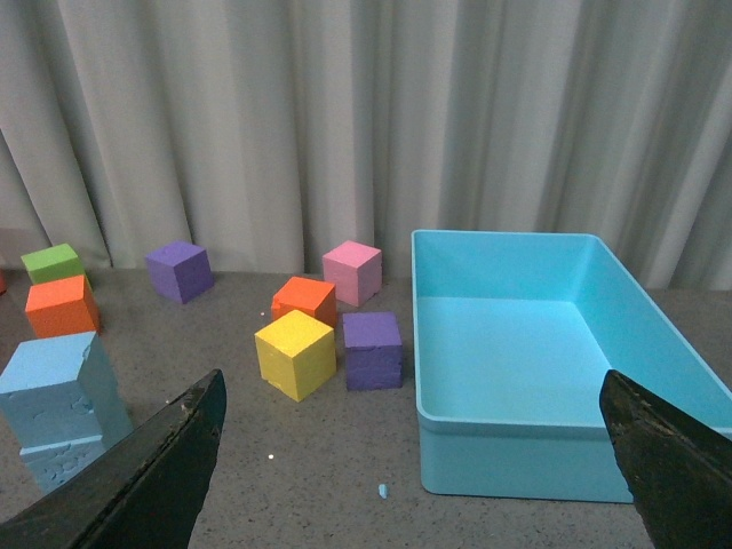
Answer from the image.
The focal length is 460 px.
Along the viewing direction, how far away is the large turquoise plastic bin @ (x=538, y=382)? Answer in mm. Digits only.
492
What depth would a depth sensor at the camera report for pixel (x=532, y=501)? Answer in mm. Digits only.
370
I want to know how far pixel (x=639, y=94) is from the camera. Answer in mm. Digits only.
570
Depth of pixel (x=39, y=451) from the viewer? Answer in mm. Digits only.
353
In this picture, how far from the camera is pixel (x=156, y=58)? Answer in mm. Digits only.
582
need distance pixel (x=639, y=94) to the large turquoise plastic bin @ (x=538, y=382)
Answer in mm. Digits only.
389
